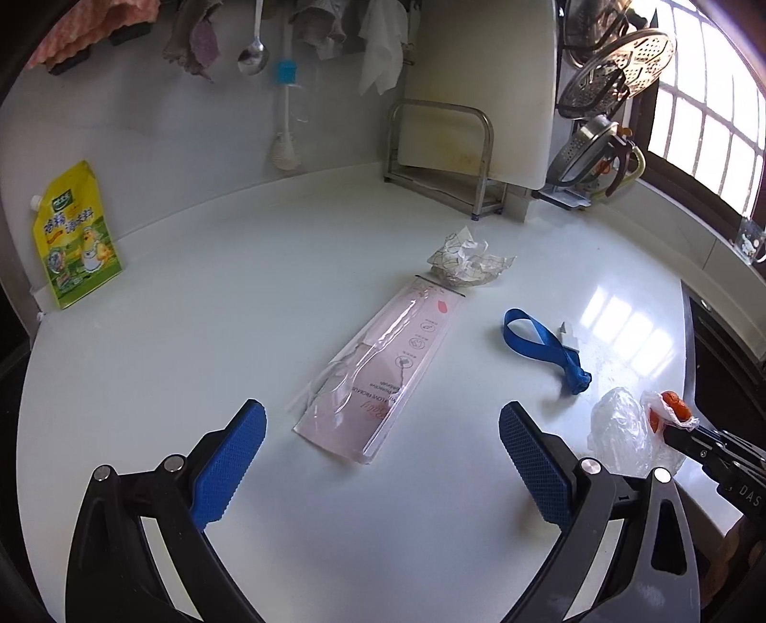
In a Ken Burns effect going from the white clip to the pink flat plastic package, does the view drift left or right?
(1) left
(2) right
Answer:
1
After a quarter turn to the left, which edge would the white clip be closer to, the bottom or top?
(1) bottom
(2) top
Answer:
2
